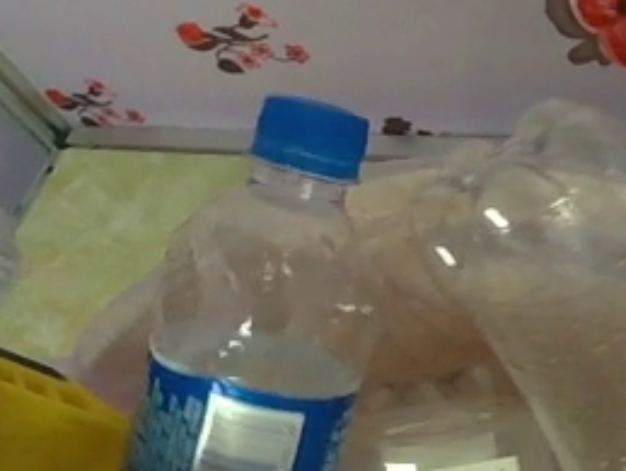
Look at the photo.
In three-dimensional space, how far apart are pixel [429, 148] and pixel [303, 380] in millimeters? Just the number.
499

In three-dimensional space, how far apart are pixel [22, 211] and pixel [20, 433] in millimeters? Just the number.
717

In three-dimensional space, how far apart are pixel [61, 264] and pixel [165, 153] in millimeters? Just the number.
133

